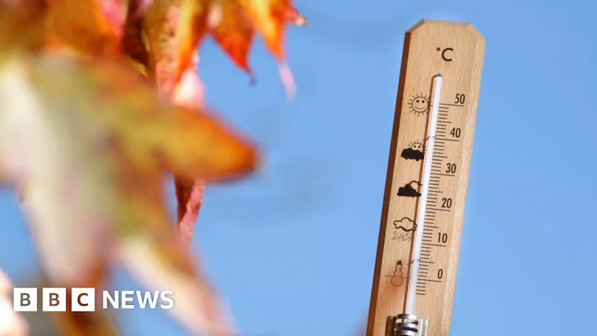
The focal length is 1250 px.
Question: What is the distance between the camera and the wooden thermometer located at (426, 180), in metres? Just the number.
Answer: 0.625

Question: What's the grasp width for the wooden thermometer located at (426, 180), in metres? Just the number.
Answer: 0.040

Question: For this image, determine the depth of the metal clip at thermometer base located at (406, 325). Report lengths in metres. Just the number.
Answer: 0.614

